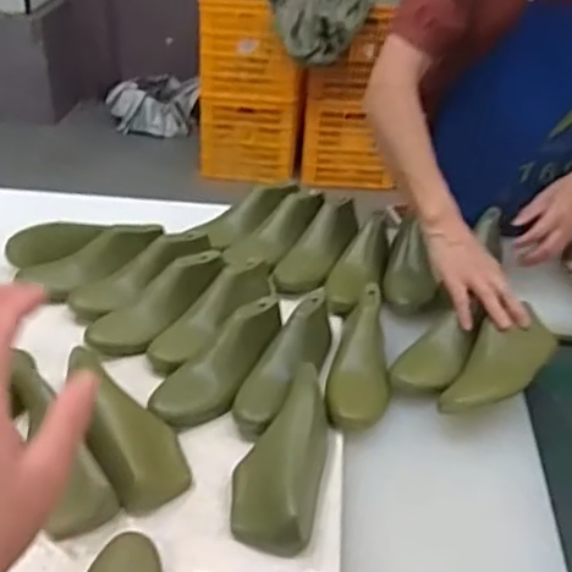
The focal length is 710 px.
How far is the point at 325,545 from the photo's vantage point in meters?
0.710

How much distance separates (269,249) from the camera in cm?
116.0

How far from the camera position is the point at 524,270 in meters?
1.200

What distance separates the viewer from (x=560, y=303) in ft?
3.769

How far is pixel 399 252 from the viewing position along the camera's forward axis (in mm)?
1167

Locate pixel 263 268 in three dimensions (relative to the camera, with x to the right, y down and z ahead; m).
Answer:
(-0.038, -0.020, 1.053)

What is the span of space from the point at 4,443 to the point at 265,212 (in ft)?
3.145

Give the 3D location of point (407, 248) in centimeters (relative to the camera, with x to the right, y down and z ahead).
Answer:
(18.5, -5.1, 115.9)

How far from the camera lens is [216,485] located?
780mm

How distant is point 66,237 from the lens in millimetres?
1104

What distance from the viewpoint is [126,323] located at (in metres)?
0.986

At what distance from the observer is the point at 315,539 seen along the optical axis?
28.28 inches

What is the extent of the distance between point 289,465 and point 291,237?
503 millimetres

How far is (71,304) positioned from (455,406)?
554 mm

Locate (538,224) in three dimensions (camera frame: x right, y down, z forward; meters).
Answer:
(0.364, -0.082, 1.102)

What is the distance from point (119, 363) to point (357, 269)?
0.391 m
